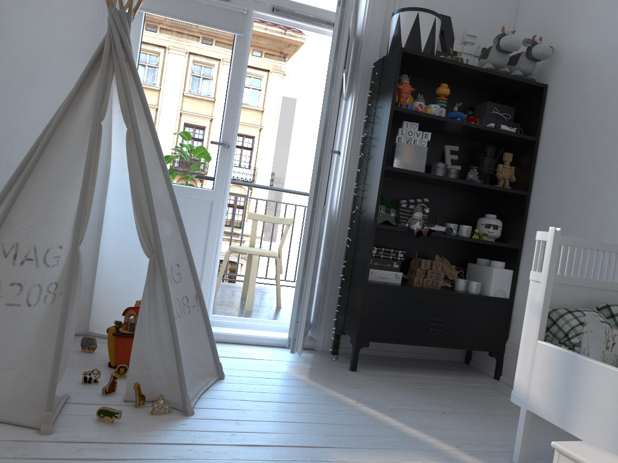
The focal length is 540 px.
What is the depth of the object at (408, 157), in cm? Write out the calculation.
Edge pixels: (394, 155), (426, 161)
True size: about 17.4 cm
Apparent size = sqrt((426 - 394)^2 + (161 - 155)^2) = 33 px
Depth = focal length * true size / apparent size = 540 * 17.4 / 33 = 284.7 cm
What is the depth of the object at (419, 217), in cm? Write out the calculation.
Edge pixels: (418, 203), (418, 237)
True size: about 18.0 cm
Apparent size = 237 - 203 = 34 px
Depth = focal length * true size / apparent size = 540 * 18.0 / 34 = 285.9 cm
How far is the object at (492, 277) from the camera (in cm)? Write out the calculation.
Edge pixels: (466, 278), (512, 278)
True size: about 26.8 cm
Apparent size = 512 - 466 = 46 px
Depth = focal length * true size / apparent size = 540 * 26.8 / 46 = 314.6 cm
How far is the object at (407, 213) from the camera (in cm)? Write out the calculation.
Edge pixels: (397, 214), (428, 214)
True size: about 17.9 cm
Apparent size = 428 - 397 = 31 px
Depth = focal length * true size / apparent size = 540 * 17.9 / 31 = 311.8 cm
